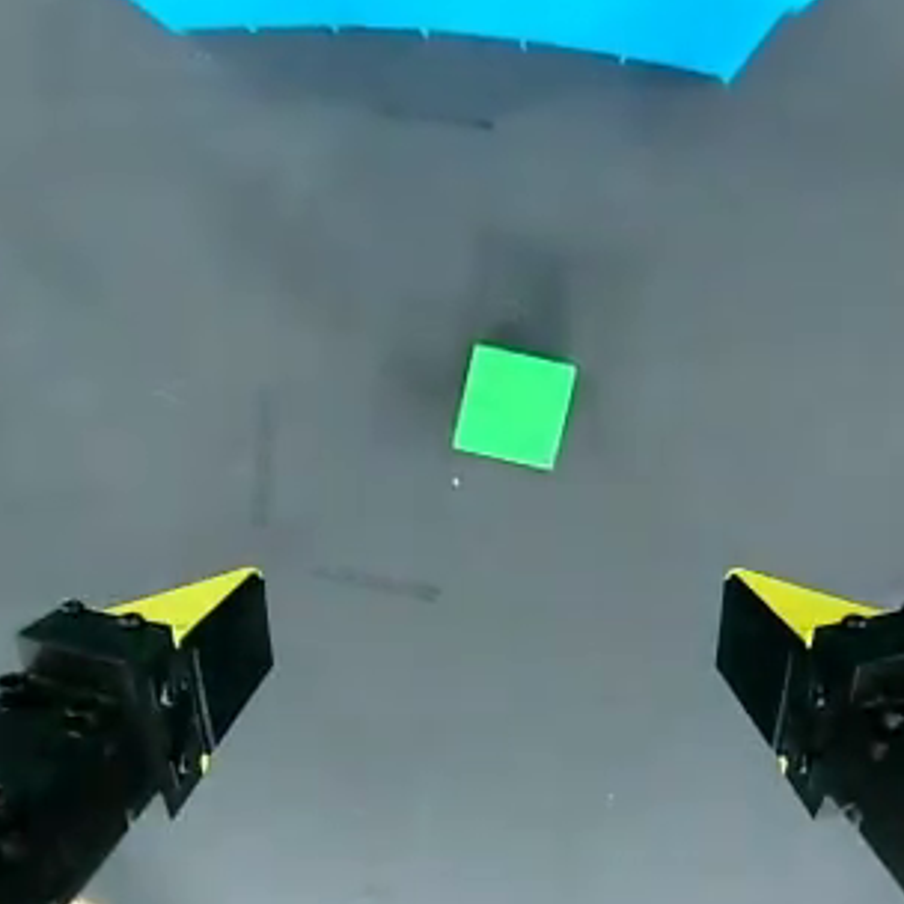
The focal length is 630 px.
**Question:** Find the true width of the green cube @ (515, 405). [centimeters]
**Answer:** 2.8 centimeters.

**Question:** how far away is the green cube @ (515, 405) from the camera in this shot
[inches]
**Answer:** 6.6 inches.

